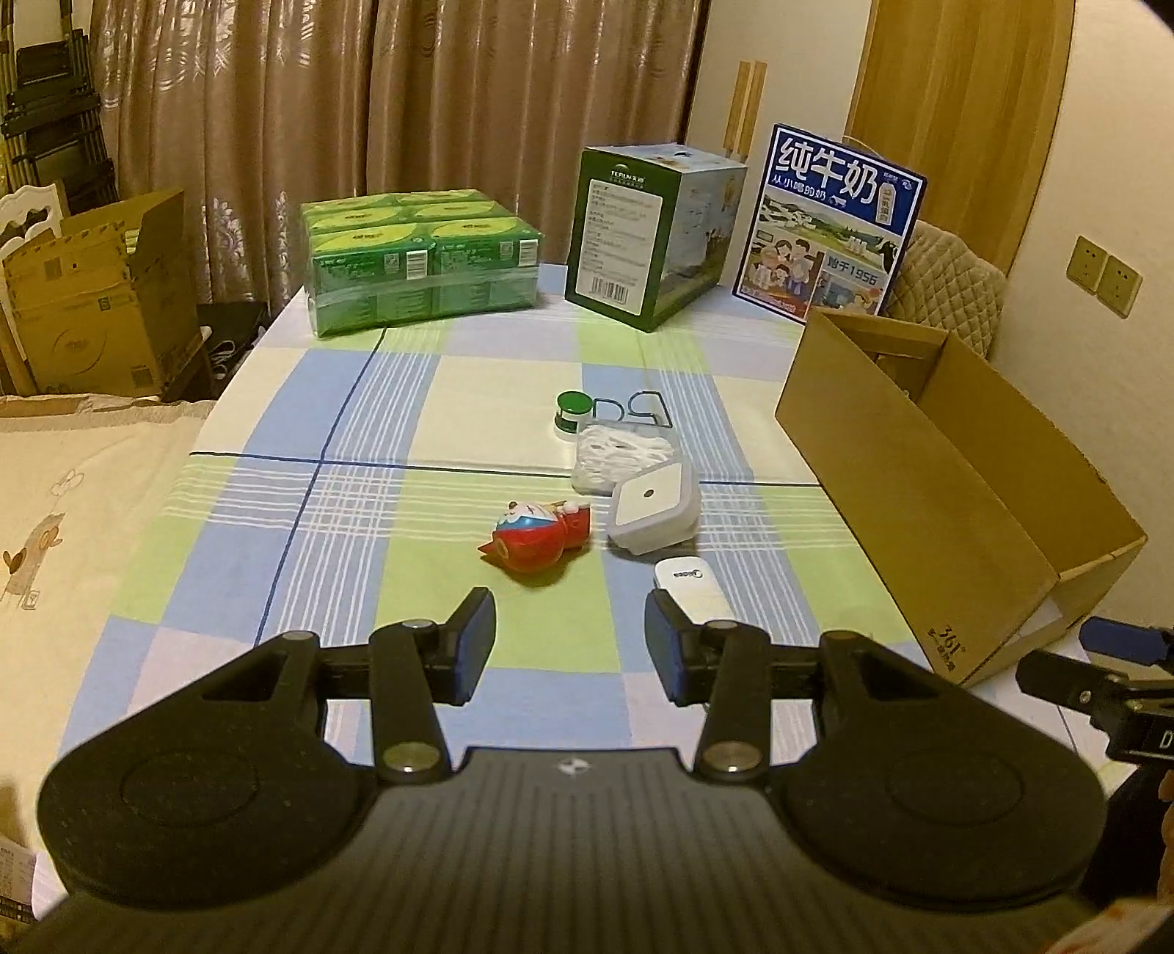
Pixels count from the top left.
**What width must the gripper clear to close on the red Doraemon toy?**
about 1.6 in

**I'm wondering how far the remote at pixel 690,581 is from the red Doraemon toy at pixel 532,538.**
about 4.2 in

